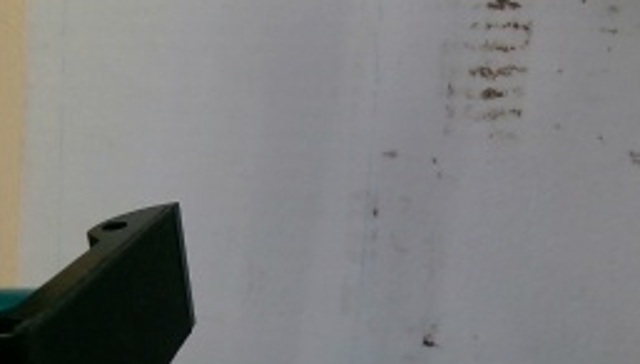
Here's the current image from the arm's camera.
The spot at <125, 188> — depth?

32 centimeters.

Depth to the spot at <170, 46>, please.

32 centimeters.

Please tell me the depth of the spot at <80, 108> as seen from the camera.

33 centimeters.

In this picture, how far from the camera is the spot at <618, 81>?

26 centimeters.

Depth to the spot at <451, 330>, please.

28 centimeters.

Estimate depth: the spot at <486, 290>.

27 centimeters.

does the camera sit more than 54 centimeters from the spot at <442, 225>

No.

